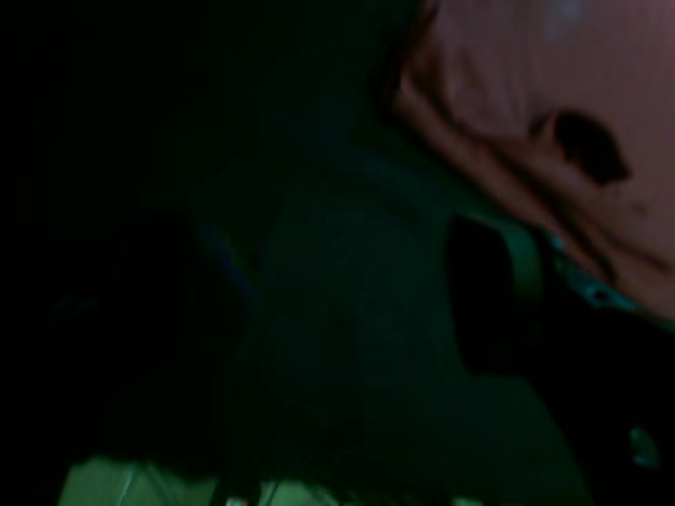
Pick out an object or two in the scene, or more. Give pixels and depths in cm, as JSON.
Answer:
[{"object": "shirt", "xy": [609, 106], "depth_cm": 31.8}, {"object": "cloth", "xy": [545, 192], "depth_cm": 27.5}]

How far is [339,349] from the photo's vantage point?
192 millimetres

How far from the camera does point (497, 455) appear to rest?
9.53 inches

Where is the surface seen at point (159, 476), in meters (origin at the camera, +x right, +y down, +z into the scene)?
(-0.074, 0.093, 0.155)

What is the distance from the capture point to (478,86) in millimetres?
241

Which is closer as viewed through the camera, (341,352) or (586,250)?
(341,352)

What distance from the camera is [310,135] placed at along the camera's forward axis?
7.32 inches

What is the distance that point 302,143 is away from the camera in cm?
18.4

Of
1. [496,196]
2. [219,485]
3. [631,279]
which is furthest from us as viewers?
[631,279]

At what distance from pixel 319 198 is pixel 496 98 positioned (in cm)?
14.7

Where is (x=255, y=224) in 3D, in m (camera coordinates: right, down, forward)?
(-0.037, -0.013, 0.173)

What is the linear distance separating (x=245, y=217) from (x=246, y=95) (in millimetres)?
55

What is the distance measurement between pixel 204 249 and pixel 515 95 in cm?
22.6

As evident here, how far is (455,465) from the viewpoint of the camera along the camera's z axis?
22.7cm

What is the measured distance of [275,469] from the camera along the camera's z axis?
178mm

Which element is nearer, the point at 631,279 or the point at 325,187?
the point at 325,187

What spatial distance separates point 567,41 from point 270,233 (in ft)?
0.911

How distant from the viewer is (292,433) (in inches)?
7.14
